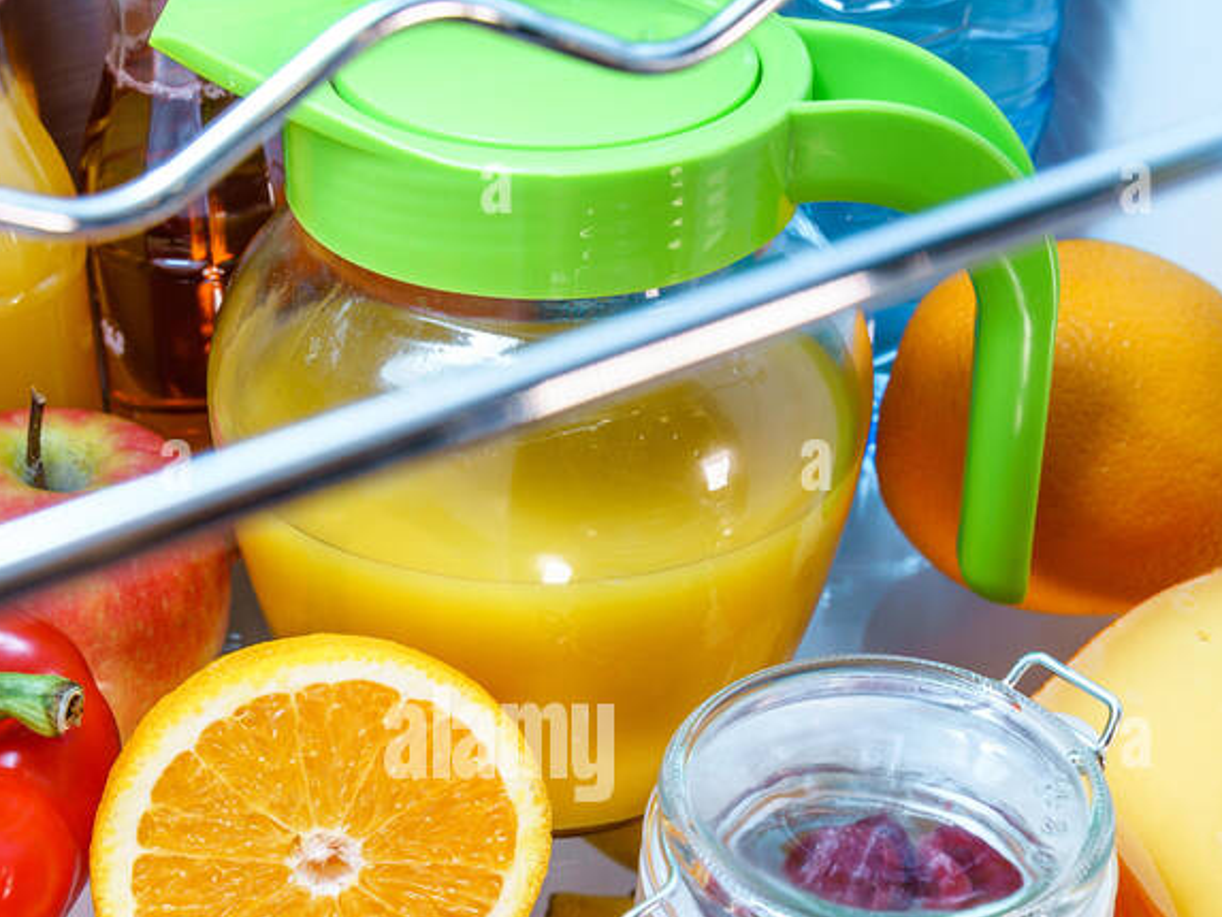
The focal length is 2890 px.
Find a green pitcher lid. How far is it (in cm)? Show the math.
Pixel: (636, 158)
Edges: (169, 1), (1052, 316)
Size in pixels = √((1052 − 169)² + (316 − 1)²) = 938 px
Physical size ≈ 18.6 cm
Distance from the camera = focal length × physical size ÷ size in pixels = 2890 × 18.6 ÷ 938 = 57.3 cm
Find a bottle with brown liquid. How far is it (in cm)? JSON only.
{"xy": [156, 126], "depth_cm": 68.9}
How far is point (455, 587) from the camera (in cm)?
62.1
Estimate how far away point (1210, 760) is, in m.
0.64
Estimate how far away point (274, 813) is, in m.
0.62
